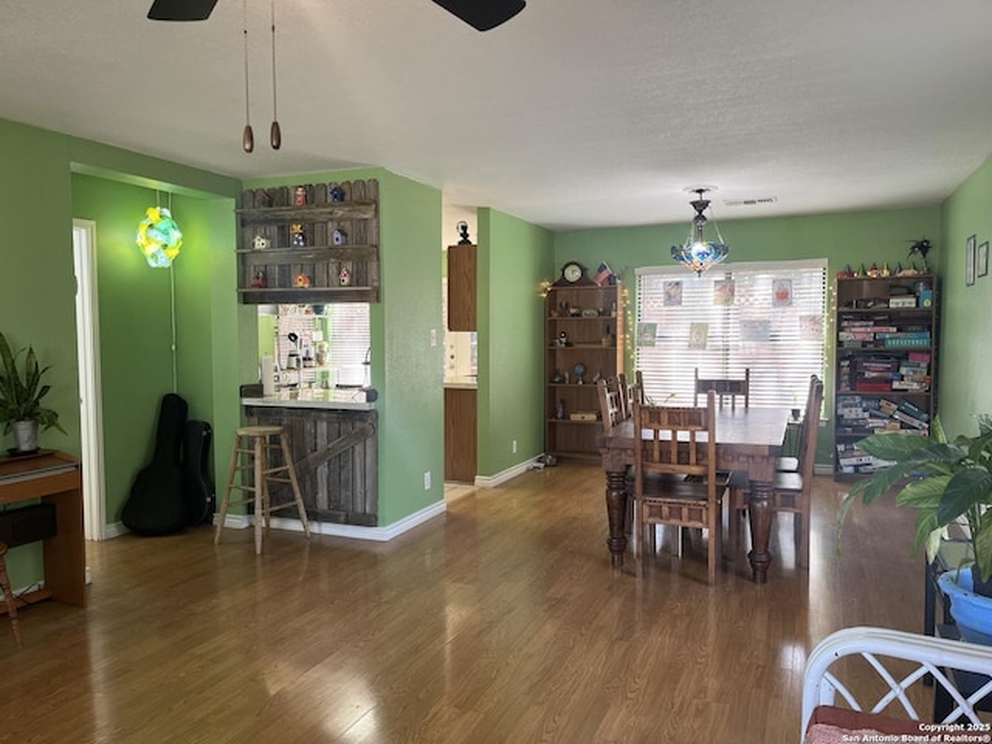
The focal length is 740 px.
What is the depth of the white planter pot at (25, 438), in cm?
357.4
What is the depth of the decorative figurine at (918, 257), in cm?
643.4
